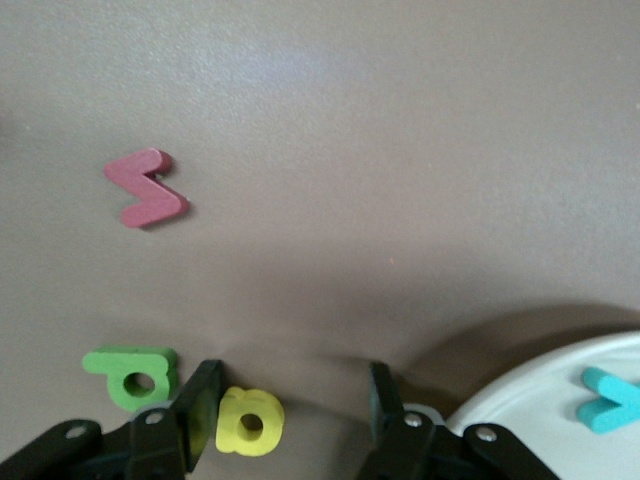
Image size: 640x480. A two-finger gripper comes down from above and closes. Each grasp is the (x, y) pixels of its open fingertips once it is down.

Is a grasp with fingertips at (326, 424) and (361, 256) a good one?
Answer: No

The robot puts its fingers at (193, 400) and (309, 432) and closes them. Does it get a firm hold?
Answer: Yes

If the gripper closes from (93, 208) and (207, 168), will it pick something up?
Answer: Yes

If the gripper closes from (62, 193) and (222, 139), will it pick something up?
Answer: Yes

